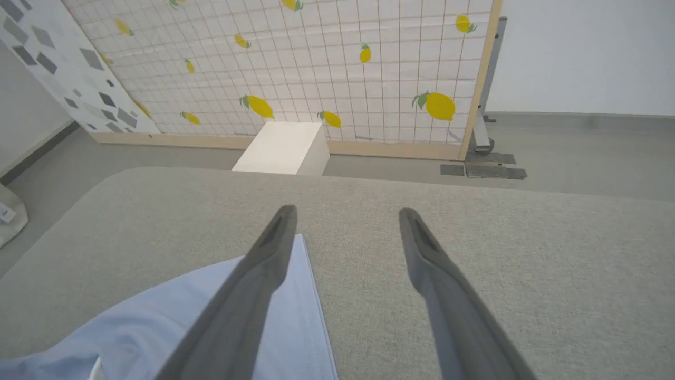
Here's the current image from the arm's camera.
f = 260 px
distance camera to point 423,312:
22.9 centimetres
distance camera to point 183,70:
82.3 centimetres
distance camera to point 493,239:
26.6 centimetres
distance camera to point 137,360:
23.0 centimetres
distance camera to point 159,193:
41.0 centimetres
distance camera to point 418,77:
64.7 centimetres
